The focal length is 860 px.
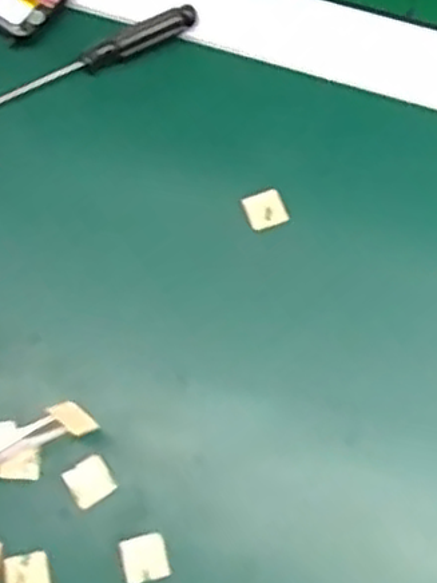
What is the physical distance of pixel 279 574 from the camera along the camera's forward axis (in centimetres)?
36.5

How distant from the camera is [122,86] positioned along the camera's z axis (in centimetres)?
39.7

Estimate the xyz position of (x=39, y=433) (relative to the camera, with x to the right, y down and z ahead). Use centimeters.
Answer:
(-6.8, 5.2, 33.5)

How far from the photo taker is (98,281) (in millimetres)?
386

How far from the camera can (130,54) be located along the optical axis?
1.303ft

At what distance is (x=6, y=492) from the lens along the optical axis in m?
0.356

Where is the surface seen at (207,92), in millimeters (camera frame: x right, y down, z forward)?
(-5, -94, 400)

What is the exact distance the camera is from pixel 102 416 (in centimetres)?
36.9

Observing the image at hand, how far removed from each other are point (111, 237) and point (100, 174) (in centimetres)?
3.0

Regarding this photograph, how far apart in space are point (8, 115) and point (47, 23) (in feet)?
0.166

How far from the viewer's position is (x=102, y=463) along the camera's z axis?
14.16 inches

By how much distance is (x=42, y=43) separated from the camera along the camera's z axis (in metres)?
0.400

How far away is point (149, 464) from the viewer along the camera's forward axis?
0.368 meters

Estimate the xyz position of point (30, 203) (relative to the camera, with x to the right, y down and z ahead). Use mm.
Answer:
(-86, -40, 387)
